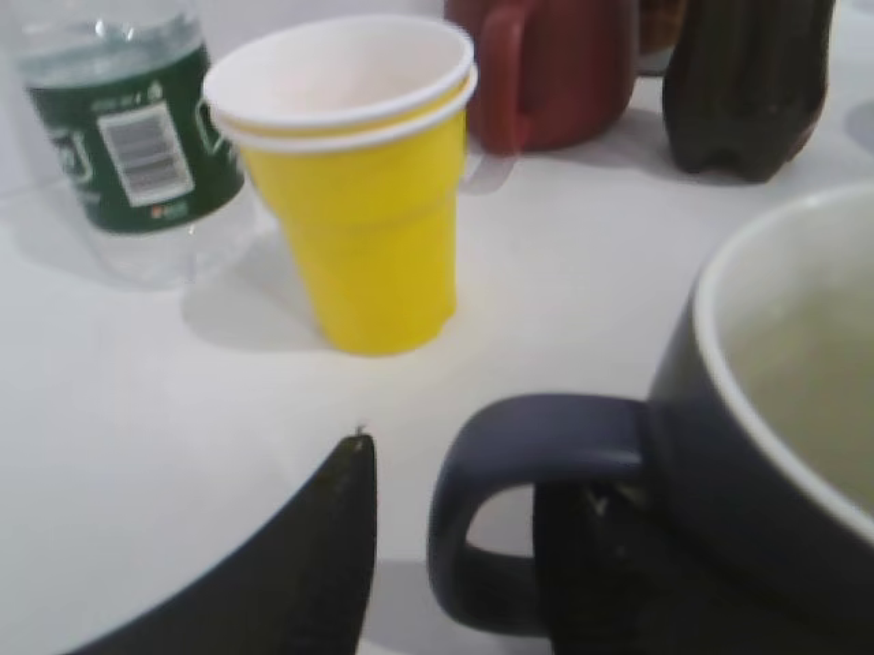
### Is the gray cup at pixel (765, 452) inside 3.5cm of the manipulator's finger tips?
no

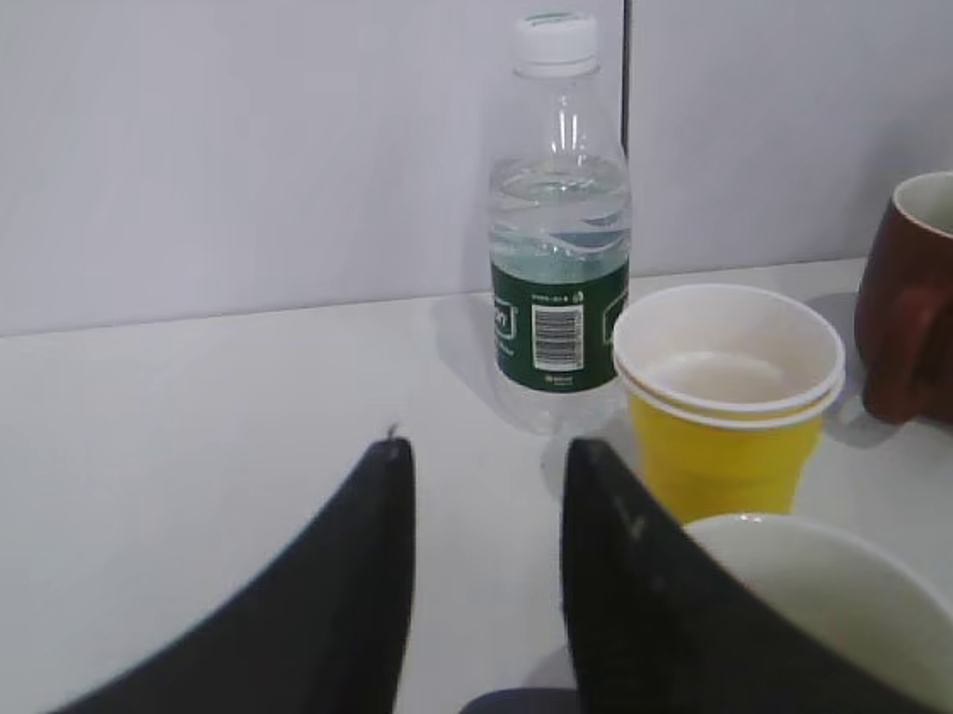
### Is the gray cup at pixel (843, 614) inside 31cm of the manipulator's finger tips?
yes

